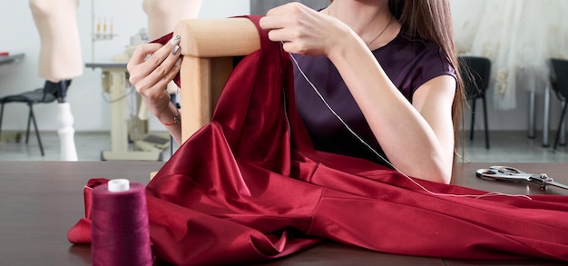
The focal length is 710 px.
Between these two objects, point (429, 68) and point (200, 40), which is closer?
point (200, 40)

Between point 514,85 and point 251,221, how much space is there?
227 inches

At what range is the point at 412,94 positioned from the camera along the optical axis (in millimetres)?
1679

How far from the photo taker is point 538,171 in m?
1.65

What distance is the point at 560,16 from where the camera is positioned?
6180 millimetres

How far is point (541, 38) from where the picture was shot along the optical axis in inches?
243

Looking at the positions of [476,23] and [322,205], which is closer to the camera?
[322,205]

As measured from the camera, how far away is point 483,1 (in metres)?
6.46

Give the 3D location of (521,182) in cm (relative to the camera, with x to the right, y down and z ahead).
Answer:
(51, 11, 153)

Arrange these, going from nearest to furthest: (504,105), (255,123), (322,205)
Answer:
(322,205) → (255,123) → (504,105)

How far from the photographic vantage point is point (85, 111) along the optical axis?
7.04 meters

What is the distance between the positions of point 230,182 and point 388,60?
0.67 m

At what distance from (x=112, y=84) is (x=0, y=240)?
15.5 feet

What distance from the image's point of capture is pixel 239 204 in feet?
3.83

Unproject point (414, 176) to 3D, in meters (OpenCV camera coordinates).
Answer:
(0.26, 0.09, 1.44)

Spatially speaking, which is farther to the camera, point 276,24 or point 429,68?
point 429,68

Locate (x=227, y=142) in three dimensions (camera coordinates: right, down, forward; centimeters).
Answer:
(-10, 2, 129)

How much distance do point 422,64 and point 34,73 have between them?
6.03 metres

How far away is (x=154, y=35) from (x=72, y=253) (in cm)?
231

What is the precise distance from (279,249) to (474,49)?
18.9 feet

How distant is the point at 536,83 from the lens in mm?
6281

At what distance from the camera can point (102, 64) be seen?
5.46m

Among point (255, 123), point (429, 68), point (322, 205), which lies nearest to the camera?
point (322, 205)
